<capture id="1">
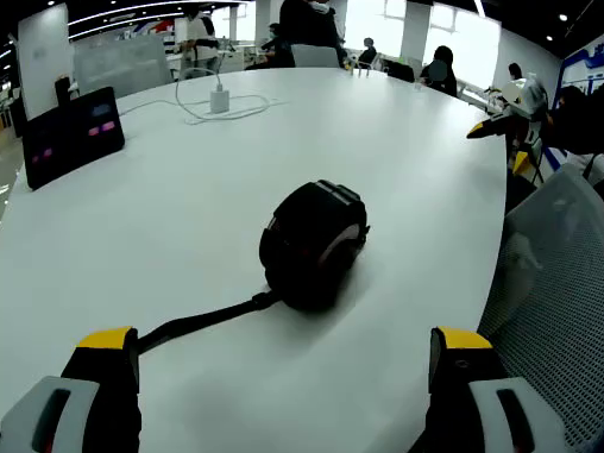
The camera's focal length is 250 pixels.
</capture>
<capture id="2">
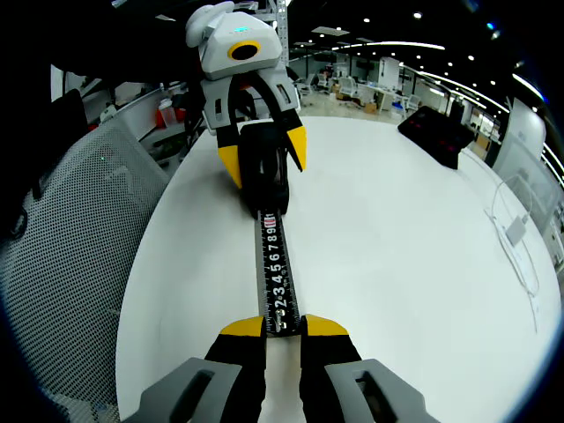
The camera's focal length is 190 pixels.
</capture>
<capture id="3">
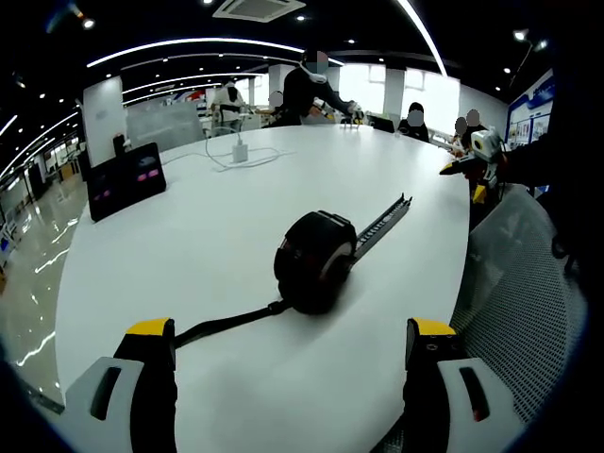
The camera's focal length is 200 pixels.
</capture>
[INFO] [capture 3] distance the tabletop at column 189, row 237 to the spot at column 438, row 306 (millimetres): 360
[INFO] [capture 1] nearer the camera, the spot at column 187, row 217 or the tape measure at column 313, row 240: tape measure at column 313, row 240
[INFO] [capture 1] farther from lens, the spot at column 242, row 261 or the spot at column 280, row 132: spot at column 280, row 132
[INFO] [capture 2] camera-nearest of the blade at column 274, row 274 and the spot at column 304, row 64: blade at column 274, row 274
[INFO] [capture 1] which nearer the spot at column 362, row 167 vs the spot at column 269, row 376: spot at column 269, row 376
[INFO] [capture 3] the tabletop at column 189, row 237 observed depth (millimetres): 277
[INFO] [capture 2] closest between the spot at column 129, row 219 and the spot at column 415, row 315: spot at column 415, row 315
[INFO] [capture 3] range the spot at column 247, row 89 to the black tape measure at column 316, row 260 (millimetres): 7084
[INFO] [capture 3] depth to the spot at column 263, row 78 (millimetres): 5081
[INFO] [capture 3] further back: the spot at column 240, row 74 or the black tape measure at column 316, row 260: spot at column 240, row 74
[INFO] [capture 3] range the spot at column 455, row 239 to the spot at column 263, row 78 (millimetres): 6997
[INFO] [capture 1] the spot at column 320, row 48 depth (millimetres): 1361
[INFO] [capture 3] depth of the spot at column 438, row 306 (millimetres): 187
